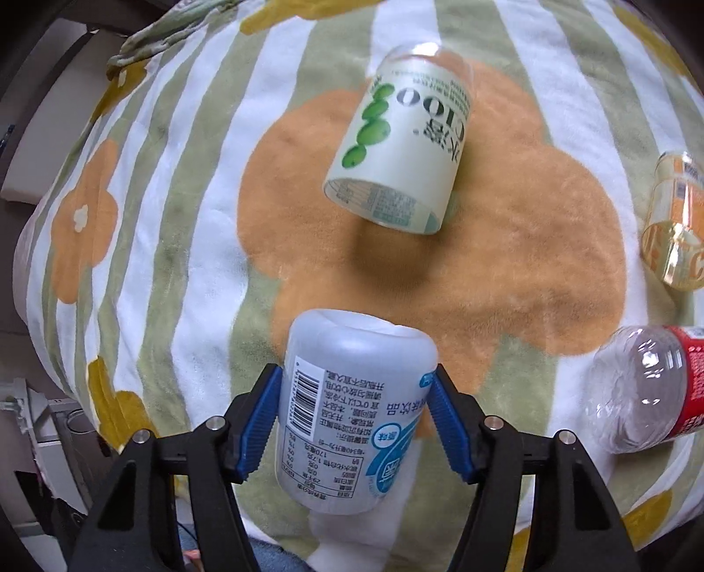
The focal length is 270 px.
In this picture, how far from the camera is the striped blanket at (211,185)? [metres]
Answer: 0.205 metres.
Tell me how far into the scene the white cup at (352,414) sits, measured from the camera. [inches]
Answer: 3.2 inches.
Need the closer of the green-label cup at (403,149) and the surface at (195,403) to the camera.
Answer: The green-label cup at (403,149).
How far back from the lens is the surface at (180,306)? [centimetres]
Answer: 20.1 centimetres.
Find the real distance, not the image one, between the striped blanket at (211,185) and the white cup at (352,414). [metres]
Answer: 0.227 metres.
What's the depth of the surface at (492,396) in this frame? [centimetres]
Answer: 12.6 centimetres.
